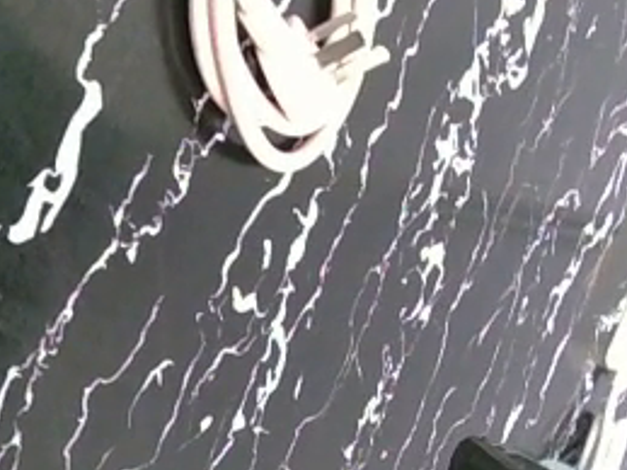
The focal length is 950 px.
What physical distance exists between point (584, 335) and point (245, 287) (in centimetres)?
42.0

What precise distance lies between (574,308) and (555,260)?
70mm

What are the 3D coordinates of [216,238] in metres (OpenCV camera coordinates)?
(-0.035, 0.002, 0.334)

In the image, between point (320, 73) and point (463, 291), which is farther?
point (463, 291)

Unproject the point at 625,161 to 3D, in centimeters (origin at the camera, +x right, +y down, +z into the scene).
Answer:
(21.4, -4.9, 69.5)

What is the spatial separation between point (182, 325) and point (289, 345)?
0.070 m

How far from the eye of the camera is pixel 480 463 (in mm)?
136

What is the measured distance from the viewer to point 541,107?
21.61 inches

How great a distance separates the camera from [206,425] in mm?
351

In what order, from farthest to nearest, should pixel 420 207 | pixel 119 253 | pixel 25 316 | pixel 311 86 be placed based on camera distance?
pixel 420 207 > pixel 311 86 > pixel 119 253 > pixel 25 316

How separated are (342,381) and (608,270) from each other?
35.2 cm

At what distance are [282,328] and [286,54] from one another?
0.117 m

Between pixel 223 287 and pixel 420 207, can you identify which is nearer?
pixel 223 287

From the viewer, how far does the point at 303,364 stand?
39.8cm

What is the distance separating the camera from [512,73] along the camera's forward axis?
509 millimetres

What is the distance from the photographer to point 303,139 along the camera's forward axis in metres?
0.362

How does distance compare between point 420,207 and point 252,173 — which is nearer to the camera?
point 252,173

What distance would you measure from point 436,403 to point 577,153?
0.191 m

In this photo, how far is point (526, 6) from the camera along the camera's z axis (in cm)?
50.5

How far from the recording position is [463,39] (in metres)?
0.456

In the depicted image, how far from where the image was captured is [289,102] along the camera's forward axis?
1.039ft

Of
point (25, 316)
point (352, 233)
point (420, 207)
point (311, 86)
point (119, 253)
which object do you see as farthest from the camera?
point (420, 207)

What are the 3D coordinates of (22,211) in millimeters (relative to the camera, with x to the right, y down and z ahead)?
(-82, -7, 259)
